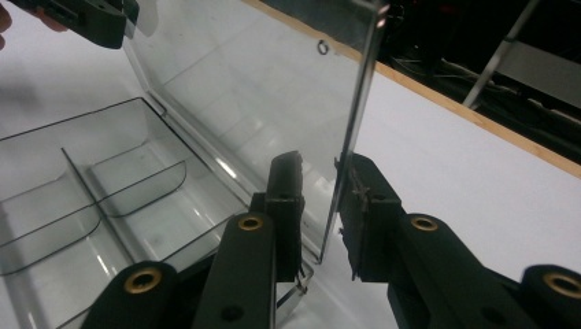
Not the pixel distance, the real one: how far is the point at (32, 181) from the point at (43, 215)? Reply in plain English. The straight-line distance between the point at (32, 181) and the point at (43, 215) is 3.6cm.
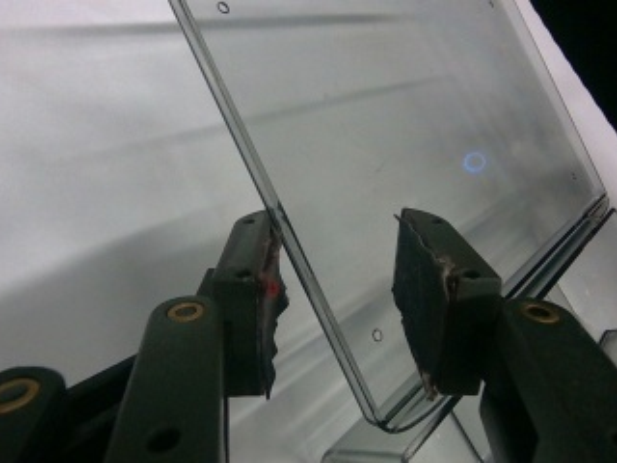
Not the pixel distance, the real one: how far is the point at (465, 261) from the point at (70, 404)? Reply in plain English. The straight-line distance between the point at (465, 261) and the point at (70, 404) is 6.9cm.
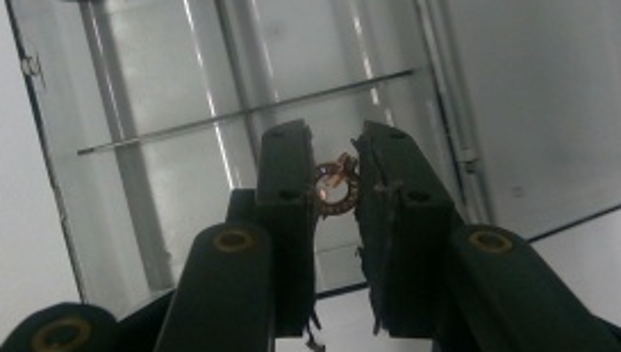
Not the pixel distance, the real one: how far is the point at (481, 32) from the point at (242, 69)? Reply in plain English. The straight-line distance between the point at (481, 32) and the point at (242, 69) is 9.4cm.
